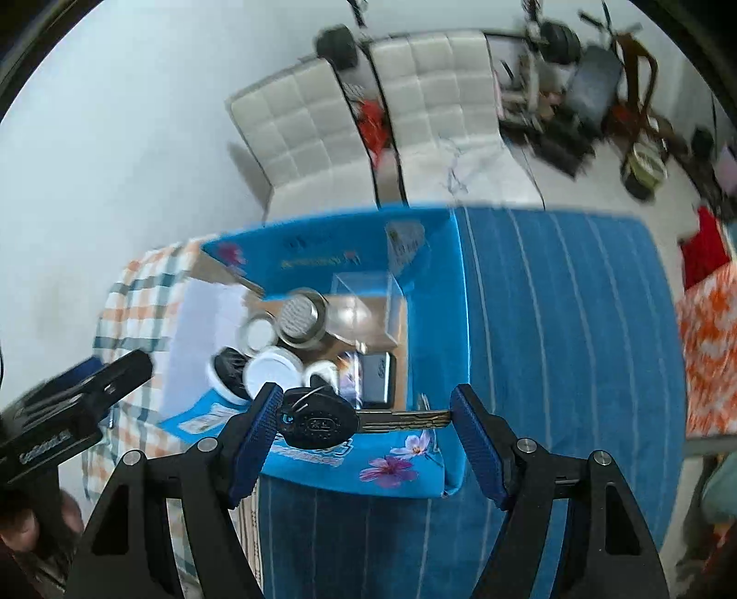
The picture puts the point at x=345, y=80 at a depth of 1.329 m.
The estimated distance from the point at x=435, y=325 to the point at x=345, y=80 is 1.816 m.
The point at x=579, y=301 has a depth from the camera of 0.284 m.
